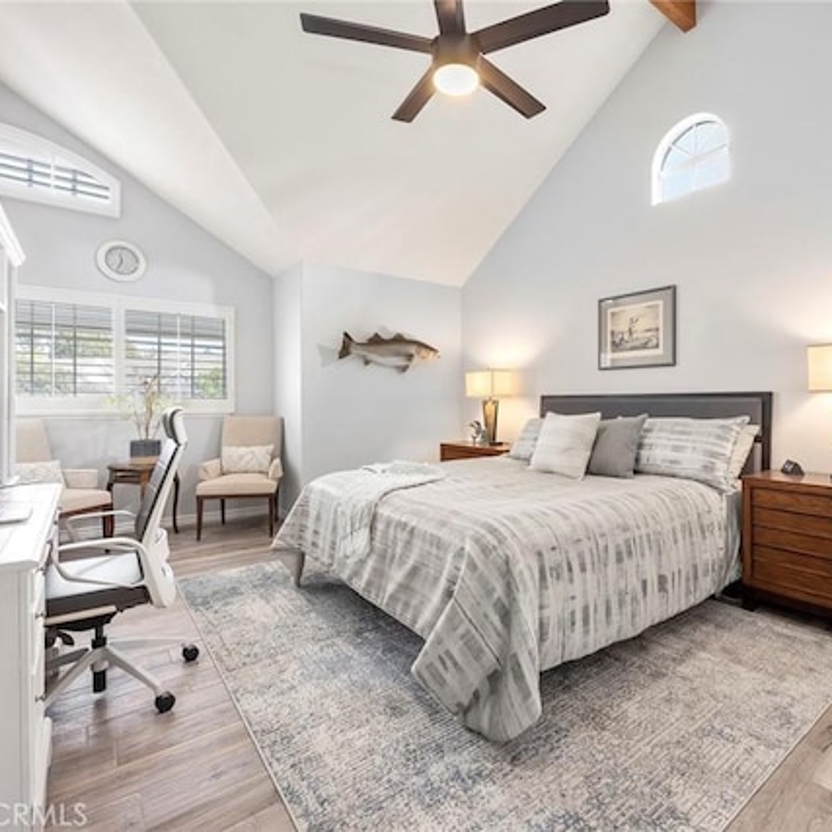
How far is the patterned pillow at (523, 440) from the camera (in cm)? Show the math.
Opposite edges: (532, 417), (518, 460)
True size ≈ 34.2 cm
Size in the image = √((532 - 518)² + (460 - 417)²) = 45 px
Focal length ≈ 510 px
Distance from the camera = focal length × true size / size in the image = 510 × 34.2 / 45 = 387.6 cm
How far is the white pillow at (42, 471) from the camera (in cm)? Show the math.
Opposite edges: (14, 470), (63, 473)
True size ≈ 36.6 cm
Size in the image = √((63 - 14)² + (473 - 470)²) = 49 px
Distance from the camera = focal length × true size / size in the image = 510 × 36.6 / 49 = 380.9 cm
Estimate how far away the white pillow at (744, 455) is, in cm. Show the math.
Opposite edges: (758, 425), (729, 479)
True size ≈ 36.6 cm
Size in the image = √((758 - 729)² + (479 - 425)²) = 61 px
Distance from the camera = focal length × true size / size in the image = 510 × 36.6 / 61 = 306.0 cm
